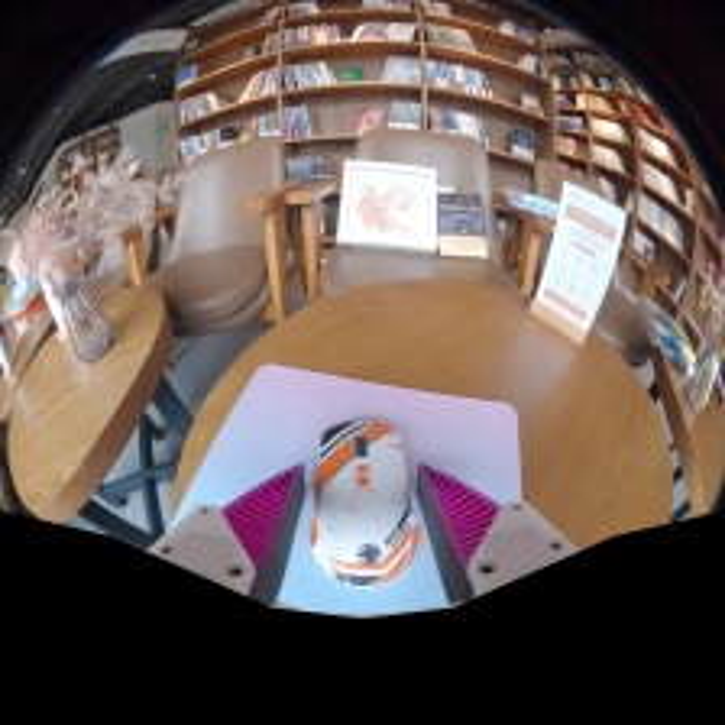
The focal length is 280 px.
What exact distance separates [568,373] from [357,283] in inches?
18.56

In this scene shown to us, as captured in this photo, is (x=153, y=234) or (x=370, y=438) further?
(x=153, y=234)

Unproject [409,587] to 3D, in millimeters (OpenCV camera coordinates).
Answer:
(31, 150, 140)

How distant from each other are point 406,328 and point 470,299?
13.0 centimetres

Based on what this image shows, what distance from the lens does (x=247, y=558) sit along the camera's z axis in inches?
2.77

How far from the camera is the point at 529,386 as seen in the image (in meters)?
0.269

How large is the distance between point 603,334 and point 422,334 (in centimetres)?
56.7

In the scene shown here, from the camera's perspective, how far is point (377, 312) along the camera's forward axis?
36.3 centimetres

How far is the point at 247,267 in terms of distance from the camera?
0.720 m

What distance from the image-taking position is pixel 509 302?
391 mm

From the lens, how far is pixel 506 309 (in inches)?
14.81

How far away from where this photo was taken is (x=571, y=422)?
0.232m

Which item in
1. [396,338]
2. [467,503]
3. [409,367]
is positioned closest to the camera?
[467,503]

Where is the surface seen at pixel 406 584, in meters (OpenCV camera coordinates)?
(0.029, 0.148, 0.142)

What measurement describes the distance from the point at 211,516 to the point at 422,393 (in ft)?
0.697

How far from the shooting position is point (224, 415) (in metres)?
0.241

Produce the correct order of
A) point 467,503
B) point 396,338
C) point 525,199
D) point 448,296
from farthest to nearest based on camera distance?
1. point 525,199
2. point 448,296
3. point 396,338
4. point 467,503

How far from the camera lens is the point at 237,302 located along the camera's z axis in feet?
2.097

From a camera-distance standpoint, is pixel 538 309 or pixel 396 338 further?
pixel 538 309

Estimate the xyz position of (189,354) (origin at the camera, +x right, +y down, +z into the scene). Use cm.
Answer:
(-76.6, -2.9, 108.8)

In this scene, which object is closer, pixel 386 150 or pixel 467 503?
pixel 467 503

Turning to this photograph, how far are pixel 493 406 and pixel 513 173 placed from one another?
211.7cm

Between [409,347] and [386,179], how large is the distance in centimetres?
68.5
